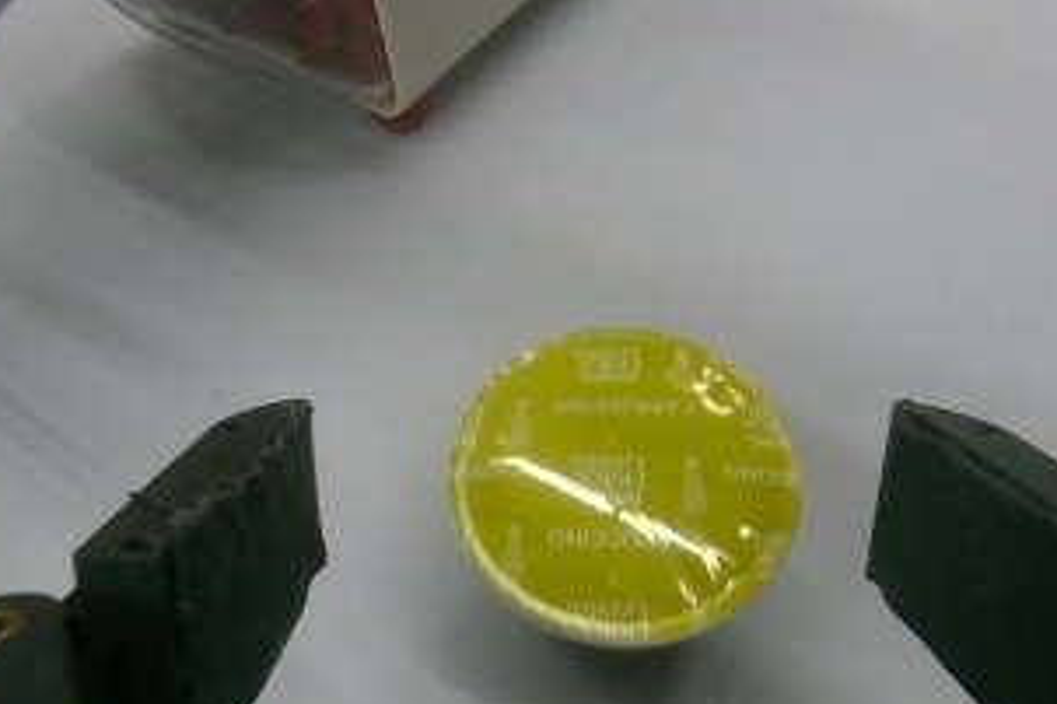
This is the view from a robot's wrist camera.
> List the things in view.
There is a yellow-green coffee capsule, two dark gripper fingers, and part of a clear and white container with something reddish inside, all over a pale surface.
> If I'm looking through this camera, how far away is the capsule located at (624, 485)?
I'd estimate 12.4 centimeters.
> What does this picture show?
A yellow-green cappuccino capsule sits on a pale surface between two dark gripper fingers, with part of a clear and white container at the top left.
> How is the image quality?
The image is somewhat soft and grainy, with bright glare on the shiny lid.
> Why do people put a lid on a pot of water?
A lid traps heat, so the water boils sooner.
> will need to grip the capsule located at (624, 485), how wide is it
About 5.7 centimeters.
